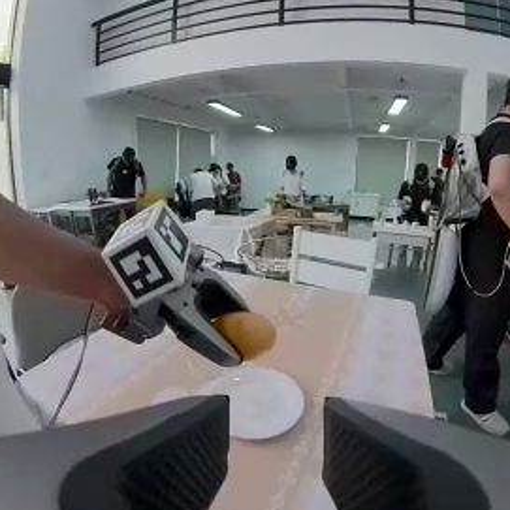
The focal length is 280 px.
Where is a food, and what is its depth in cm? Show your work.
Position in the image: (243, 334)
Edges: (233, 312), (266, 351)
Apparent size = sqrt((266 - 233)^2 + (351 - 312)^2) = 51 px
Physical size: about 6.1 cm
Distance = focal length * physical size / apparent size = 280 * 6.1 / 51 = 33.5 cm
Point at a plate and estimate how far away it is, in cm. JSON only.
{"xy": [256, 405], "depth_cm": 41.3}
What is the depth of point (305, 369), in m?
0.514
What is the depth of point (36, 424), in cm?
38.4
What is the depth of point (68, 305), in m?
0.861
